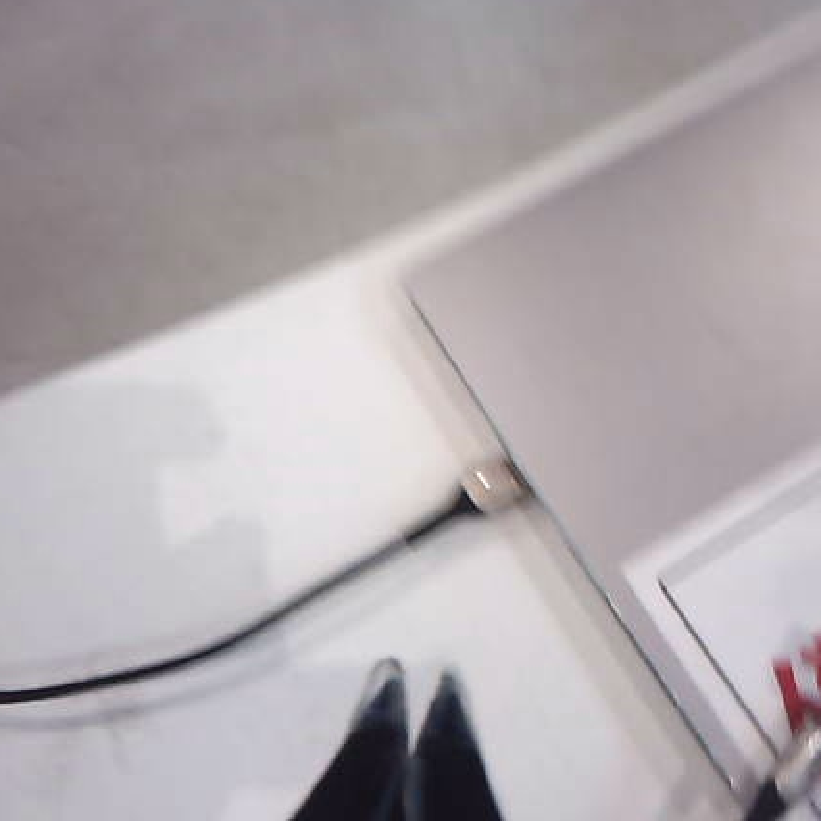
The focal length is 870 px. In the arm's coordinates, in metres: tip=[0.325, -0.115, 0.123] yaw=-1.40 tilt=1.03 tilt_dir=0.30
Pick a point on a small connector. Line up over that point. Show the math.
Small connector: at (487, 485)
Going straight down, the gripper lands at: (589, 798)
Error right in the picture ≈ -0.028 m
Error up in the picture ≈ 0.086 m
Picture right, in the arm's axes = (cos(yaw), sin(yaw)) = (cos(-1.40), sin(-1.40)) = (0.170, -0.985)
Picture up, in the arm's axes = (-sin(yaw), cos(yaw)) = (0.985, 0.170)
Move = error right × picture right + error up × picture up = -0.028 × (0.170, -0.985) + 0.086 × (0.985, 0.170) = (0.080, 0.042) m
Target = tip + move = (0.325, -0.115) + (0.080, 0.042) = (0.405, -0.073) m
Length of the move = √(0.080² + 0.042²) = 0.090 m
Already lined up (within 0.02 m)? 0.090 ≥ 0.02, so no
